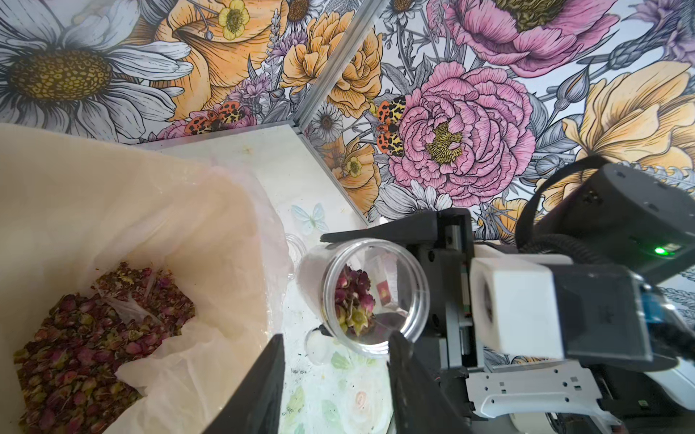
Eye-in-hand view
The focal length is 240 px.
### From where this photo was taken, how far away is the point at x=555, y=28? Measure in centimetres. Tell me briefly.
It's 47.6 cm away.

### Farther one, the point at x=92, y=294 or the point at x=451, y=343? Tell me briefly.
It's the point at x=92, y=294.

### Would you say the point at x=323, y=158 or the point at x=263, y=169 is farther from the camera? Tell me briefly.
The point at x=323, y=158, I'd say.

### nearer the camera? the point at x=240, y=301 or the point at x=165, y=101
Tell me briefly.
Pretty sure it's the point at x=240, y=301.

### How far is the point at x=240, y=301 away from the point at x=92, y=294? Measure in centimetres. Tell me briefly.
Estimated: 24.3 cm.

